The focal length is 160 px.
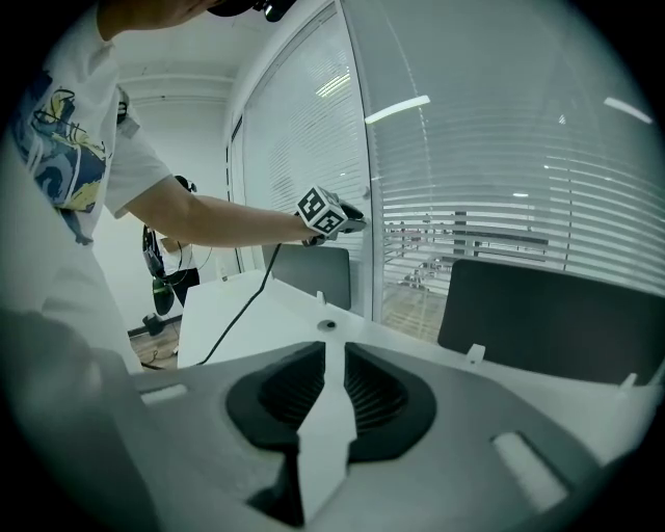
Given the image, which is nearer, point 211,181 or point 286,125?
point 286,125

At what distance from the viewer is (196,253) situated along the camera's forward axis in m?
1.586

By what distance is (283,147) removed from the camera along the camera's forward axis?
2.213 ft

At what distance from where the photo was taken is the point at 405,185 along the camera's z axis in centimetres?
35.7

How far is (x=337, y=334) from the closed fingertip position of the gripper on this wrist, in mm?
397

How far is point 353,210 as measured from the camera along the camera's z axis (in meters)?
0.409

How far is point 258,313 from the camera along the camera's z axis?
0.606 meters

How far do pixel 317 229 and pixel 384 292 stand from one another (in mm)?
293

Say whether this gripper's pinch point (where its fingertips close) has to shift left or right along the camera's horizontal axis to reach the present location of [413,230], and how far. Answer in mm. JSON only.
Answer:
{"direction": "right", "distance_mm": 209}

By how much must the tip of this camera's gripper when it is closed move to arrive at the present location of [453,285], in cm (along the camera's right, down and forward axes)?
(27.3, -0.6, 19.3)

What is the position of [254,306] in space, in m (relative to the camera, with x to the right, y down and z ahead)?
(-0.369, 0.193, 0.668)

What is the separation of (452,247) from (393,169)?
250 millimetres

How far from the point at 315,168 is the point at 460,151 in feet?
1.597

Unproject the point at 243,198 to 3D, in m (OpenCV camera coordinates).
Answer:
(-0.804, -0.582, 1.228)

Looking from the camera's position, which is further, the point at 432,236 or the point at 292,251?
the point at 292,251

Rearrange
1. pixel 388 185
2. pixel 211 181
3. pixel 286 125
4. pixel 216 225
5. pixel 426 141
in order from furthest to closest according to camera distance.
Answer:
pixel 211 181 → pixel 286 125 → pixel 388 185 → pixel 426 141 → pixel 216 225

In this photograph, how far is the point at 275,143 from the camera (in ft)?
2.351

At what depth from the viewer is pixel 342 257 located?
525 millimetres

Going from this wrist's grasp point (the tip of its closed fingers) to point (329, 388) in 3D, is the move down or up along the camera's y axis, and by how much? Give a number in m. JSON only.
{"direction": "down", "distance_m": 0.215}

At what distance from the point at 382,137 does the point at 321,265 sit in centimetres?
47.8

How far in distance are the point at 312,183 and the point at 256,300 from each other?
59.6 cm

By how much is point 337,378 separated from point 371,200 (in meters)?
0.476

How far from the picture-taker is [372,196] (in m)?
0.430

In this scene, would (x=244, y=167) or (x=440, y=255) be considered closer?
(x=440, y=255)

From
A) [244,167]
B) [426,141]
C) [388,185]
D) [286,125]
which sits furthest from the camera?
[244,167]

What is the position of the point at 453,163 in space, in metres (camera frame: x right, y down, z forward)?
(0.265, -0.224, 0.263)

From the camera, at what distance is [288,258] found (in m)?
0.807
